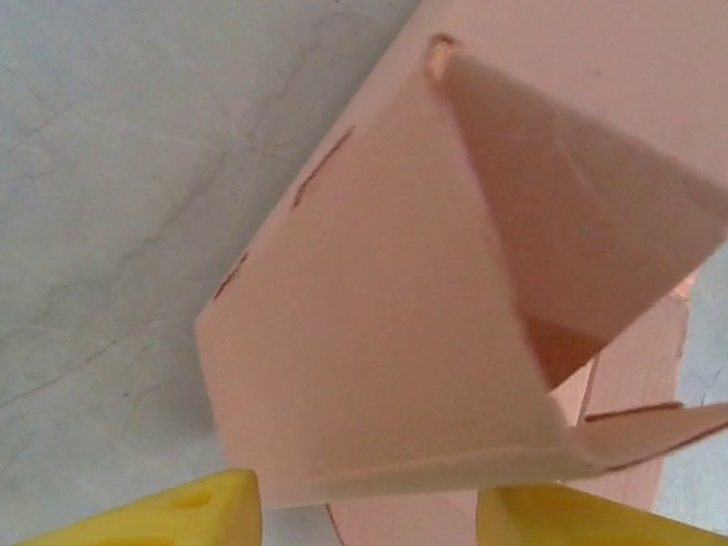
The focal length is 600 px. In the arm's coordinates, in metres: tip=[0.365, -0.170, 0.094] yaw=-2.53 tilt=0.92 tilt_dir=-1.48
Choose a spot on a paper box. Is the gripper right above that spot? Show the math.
Paper box: pixel (373, 306)
Where the gripper would land: (369, 504)
Error right in the image ≈ -0.014 m
Error up in the image ≈ 0.024 m
Image right, in the arm's axes = (cos(yaw), sin(yaw)) = (cos(-2.53), sin(-2.53)) = (-0.819, -0.574)
Image up, in the arm's axes = (-sin(yaw), cos(yaw)) = (0.574, -0.819)
Move = error right × image right + error up × image up = -0.014 × (-0.819, -0.574) + 0.024 × (0.574, -0.819) = (0.025, -0.012) m
Goal = tip + move = (0.365, -0.170) + (0.025, -0.012) = (0.390, -0.182) m
Distance to move = √(0.025² + (-0.012)²) = 0.028 m
Lined up (within 0.02 m)? 0.028 ≥ 0.02, so no
